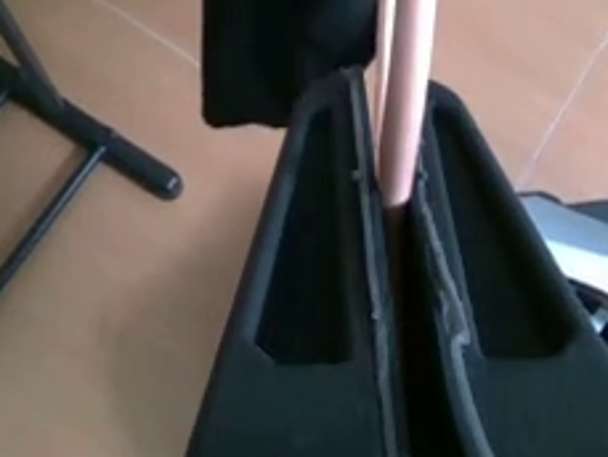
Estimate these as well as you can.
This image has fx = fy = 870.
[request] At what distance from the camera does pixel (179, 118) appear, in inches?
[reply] Its depth is about 48.6 inches.
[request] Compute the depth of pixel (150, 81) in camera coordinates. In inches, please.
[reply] I'd say 49.0 inches.
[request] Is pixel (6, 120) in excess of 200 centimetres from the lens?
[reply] No.
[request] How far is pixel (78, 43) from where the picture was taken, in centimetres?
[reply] It's 125.3 centimetres away.
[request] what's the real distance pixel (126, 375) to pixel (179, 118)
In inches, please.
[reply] About 14.2 inches.
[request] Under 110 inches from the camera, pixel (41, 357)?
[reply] Yes.
